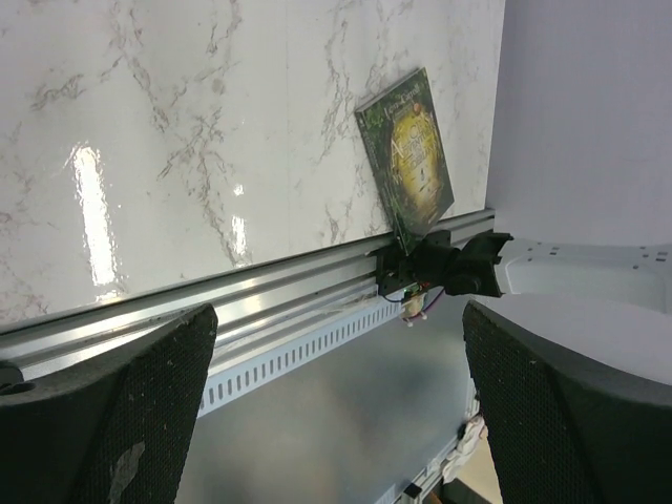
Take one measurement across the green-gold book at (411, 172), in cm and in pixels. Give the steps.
Actual span ≈ 21.4 cm
Edges: (389, 89), (428, 231)
Apparent span = sqrt((428 - 389)^2 + (231 - 89)^2) = 147 px
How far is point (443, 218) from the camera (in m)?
0.708
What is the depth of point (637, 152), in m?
0.680
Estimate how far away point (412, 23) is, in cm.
53.9
